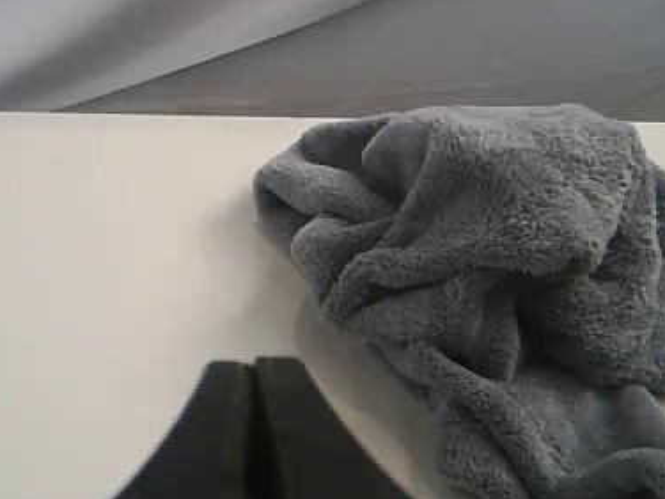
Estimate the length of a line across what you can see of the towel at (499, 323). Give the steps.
True size ~ 17.1 cm
Opposite edges: (440, 453), (597, 113)
Size in the image = sqrt((597 - 440)**2 + (453 - 113)**2) = 374 px
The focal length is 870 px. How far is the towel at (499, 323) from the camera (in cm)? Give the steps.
Distance from the camera = focal length * true size / size in the image = 870 * 17.1 / 374 = 39.8 cm
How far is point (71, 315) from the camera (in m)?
0.468
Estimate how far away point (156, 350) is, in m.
0.439
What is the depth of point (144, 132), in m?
0.679
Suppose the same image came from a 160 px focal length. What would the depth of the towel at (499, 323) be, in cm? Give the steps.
Distance from the camera = focal length * true size / size in the image = 160 * 17.1 / 374 = 7.3 cm
